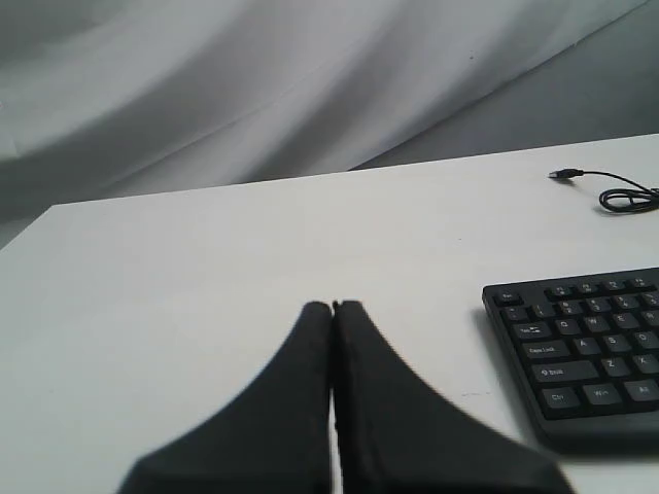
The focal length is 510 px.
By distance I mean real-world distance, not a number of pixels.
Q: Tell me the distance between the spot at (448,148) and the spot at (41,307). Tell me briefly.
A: Somewhere around 74.1 cm.
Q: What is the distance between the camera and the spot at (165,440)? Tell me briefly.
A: The depth is 33.4 cm.
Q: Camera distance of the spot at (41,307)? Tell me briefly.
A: That's 50.1 cm.
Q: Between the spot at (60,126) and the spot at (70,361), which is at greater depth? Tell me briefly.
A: It would be the spot at (60,126).
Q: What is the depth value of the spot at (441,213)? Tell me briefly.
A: It's 54.7 cm away.
